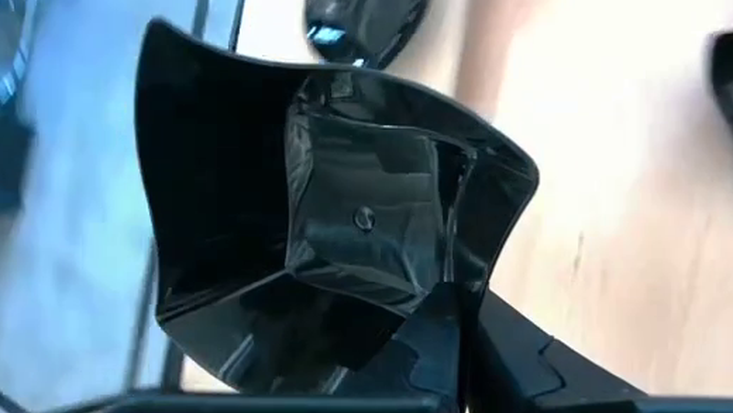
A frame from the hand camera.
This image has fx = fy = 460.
camera proximity the black raised-rim square plate at pixel [327, 234] vs the point at [627, 75] ... black raised-rim square plate at pixel [327, 234]
depth of the point at [713, 203] (meters) ... 0.246
closer one (the point at [308, 147], the point at [534, 357]) ... point at [534, 357]
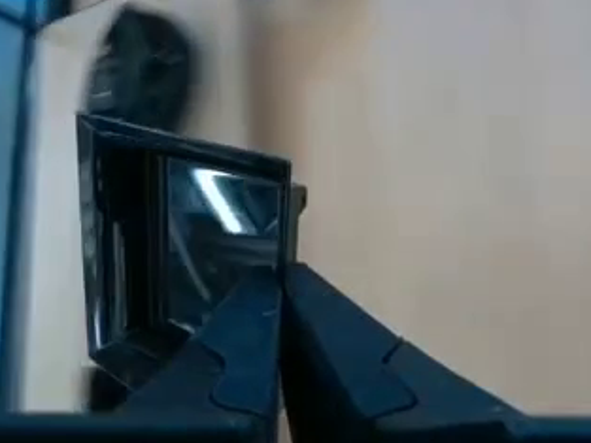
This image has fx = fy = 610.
camera proximity the raised-rim square at pixel [182, 247] vs the point at [359, 185] ... raised-rim square at pixel [182, 247]
depth of the point at [567, 176] (meters) ... 0.313
closer one (the point at [469, 217], the point at [265, 31]) ... point at [469, 217]
